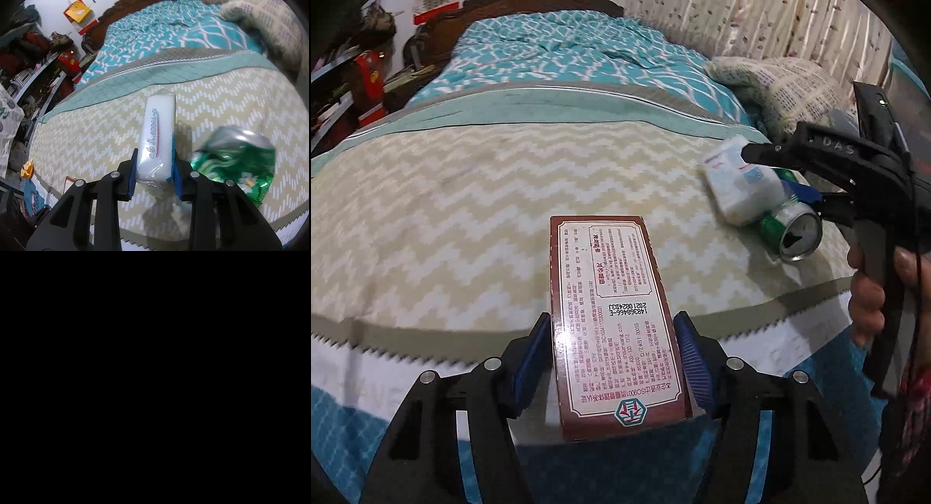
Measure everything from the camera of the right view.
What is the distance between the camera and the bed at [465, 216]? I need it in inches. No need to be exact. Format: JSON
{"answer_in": 6}
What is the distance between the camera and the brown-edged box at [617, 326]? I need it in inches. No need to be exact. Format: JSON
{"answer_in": 4}
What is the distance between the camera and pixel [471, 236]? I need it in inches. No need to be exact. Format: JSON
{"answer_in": 6}
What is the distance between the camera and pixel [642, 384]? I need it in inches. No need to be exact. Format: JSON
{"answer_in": 4}
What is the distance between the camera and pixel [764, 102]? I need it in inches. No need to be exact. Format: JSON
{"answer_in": 17}
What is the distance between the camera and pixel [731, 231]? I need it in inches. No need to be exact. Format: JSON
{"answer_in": 8}
